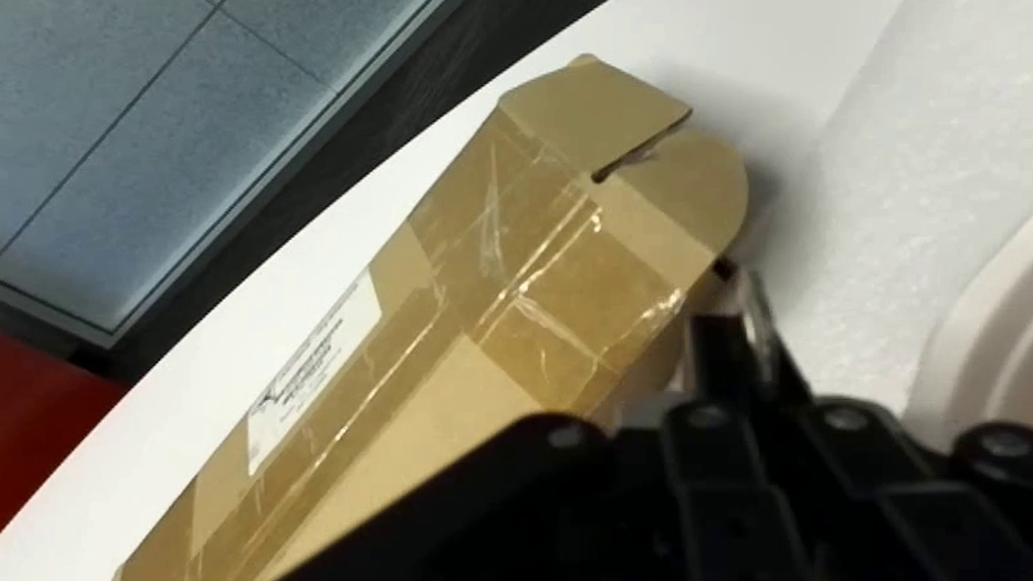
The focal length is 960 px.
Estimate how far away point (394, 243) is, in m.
0.367
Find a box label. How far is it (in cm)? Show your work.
Location: (319, 358)
Endpoints: (248, 445), (375, 289)
Size in the image = sqrt((375 - 248)^2 + (445 - 289)^2) = 201 px
True size ≈ 7.7 cm
Depth = focal length * true size / size in the image = 960 * 7.7 / 201 = 36.8 cm
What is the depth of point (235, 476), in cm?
35.2
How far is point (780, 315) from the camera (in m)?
0.277
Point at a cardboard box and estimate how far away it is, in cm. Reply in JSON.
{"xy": [505, 319], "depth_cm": 26.8}
